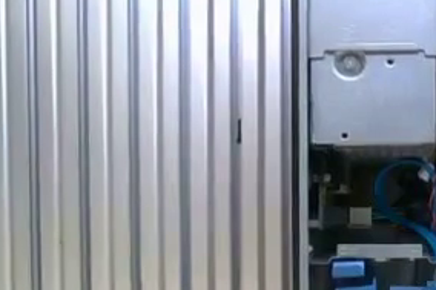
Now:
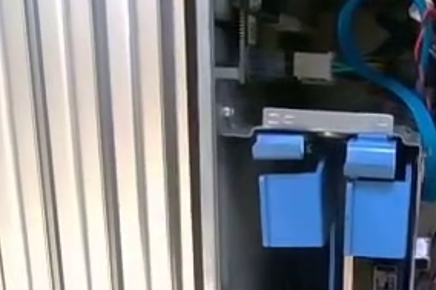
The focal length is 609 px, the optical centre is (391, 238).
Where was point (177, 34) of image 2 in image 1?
[244, 197]
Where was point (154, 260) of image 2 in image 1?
out of view
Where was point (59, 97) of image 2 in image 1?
[152, 248]
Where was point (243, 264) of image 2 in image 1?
out of view
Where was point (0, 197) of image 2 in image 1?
out of view
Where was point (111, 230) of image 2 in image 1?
out of view
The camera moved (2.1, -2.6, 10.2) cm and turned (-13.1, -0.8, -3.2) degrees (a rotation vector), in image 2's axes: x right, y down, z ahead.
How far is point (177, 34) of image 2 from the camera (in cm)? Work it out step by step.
In image 1: (244, 197)
Lens distortion: small
With the camera's turn undone = (244, 197) rotated by (13.1, 0.8, 3.2) degrees = (253, 44)
Disparity in x = 253 - 177 = 76 px
Pixels from centre = 253 - 391 = -138 px
Depth = (focal length · move right - pixels from centre · move ahead) / disparity = (609 · 2.1 - (-138) · 10.2) / 76 = (1278.9 - (-1407.6)) / 76 = 2686.5 / 76 = 35.3 cm
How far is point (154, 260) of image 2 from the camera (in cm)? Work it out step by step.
In image 1: out of view, so can't triangulate
Depth ≈ 38.4 cm
